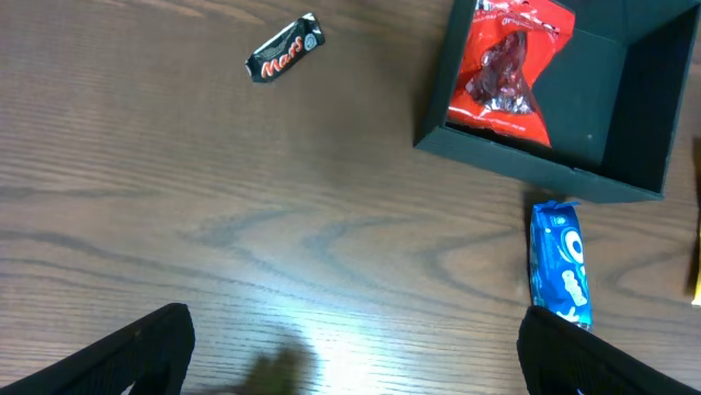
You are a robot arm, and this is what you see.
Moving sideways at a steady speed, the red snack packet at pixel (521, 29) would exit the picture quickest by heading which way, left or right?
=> Right
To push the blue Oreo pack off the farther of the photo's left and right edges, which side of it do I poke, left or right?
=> Right
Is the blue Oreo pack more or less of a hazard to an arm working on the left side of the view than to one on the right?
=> Less
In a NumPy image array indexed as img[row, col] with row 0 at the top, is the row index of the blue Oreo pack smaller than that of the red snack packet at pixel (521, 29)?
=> No
